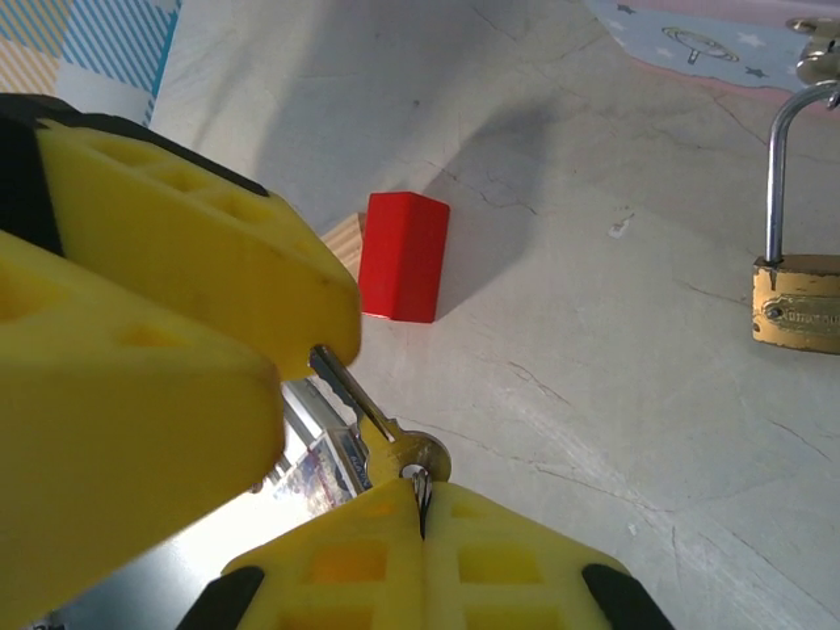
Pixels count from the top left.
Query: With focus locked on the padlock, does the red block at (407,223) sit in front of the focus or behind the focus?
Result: behind the focus
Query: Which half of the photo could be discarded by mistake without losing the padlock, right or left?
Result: left
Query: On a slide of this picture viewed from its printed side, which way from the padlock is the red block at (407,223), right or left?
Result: left
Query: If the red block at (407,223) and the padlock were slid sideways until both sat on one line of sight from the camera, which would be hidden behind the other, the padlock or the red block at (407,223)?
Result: the red block
